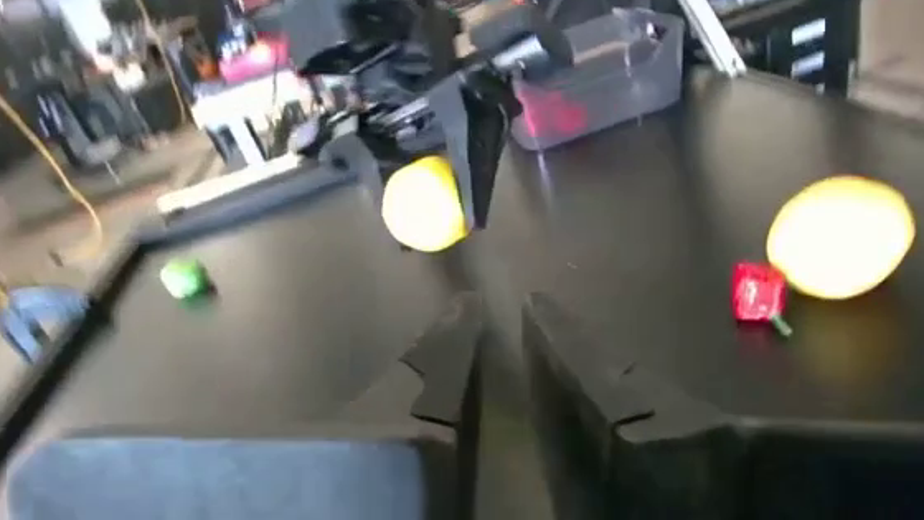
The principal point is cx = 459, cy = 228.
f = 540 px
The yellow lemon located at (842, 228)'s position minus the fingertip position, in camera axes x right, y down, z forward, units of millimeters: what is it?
(181, -19, 154)

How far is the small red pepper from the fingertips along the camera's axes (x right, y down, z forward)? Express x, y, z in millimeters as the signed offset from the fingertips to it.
(147, 8, 170)

